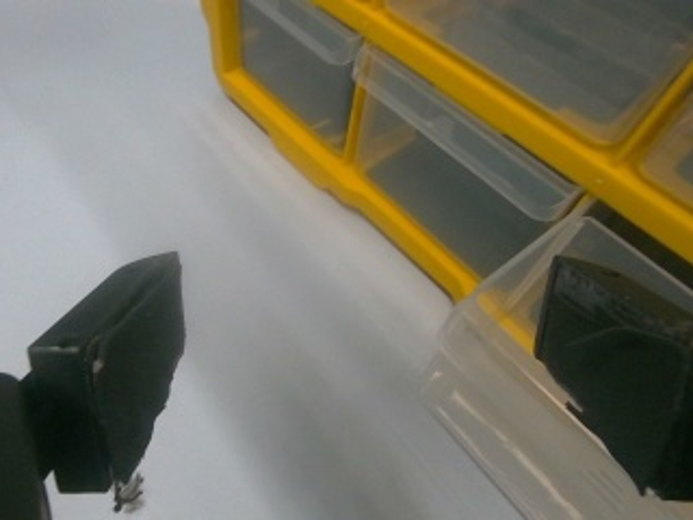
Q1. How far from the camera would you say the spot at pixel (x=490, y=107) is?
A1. Approximately 7.5 inches

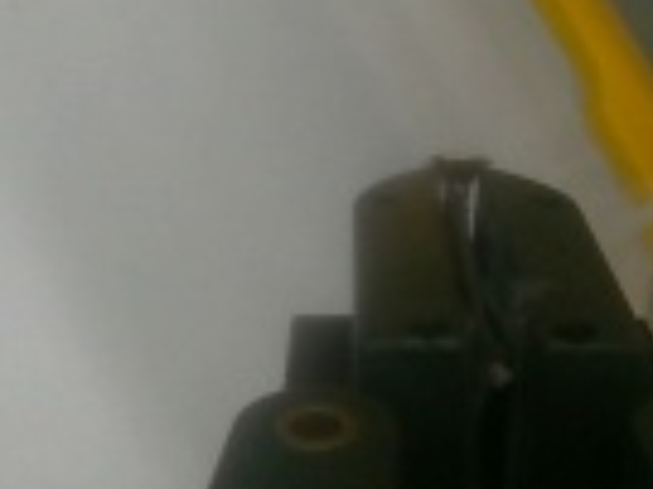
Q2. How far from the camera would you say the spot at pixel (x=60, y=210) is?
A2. Approximately 9.6 inches

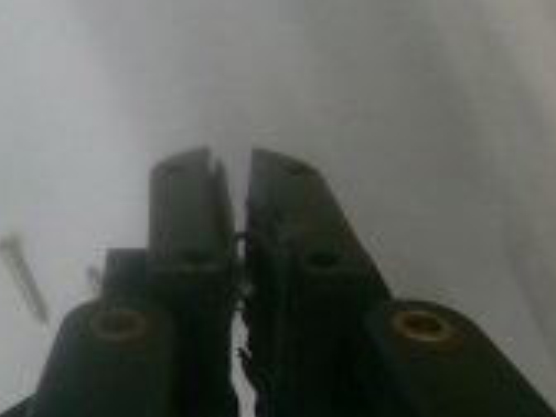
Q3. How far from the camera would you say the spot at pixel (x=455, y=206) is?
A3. Approximately 8.1 inches

